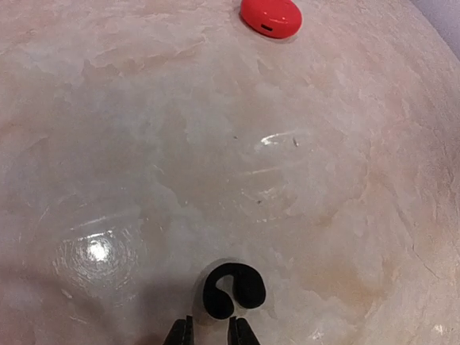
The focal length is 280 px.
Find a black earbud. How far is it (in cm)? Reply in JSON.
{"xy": [249, 291], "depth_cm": 11.5}
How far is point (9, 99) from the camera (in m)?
0.123
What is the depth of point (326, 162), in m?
0.157
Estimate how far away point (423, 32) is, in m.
0.325
